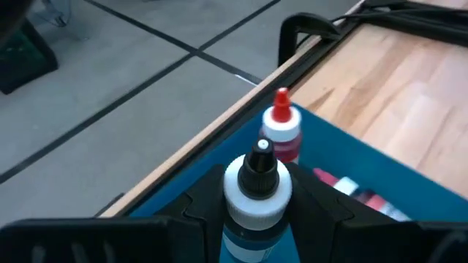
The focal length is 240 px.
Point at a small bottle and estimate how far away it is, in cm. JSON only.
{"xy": [281, 115], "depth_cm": 16.9}
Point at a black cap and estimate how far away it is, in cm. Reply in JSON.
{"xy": [259, 177], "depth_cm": 8.0}
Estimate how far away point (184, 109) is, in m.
1.56
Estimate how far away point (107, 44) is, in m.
2.26
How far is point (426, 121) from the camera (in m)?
0.28
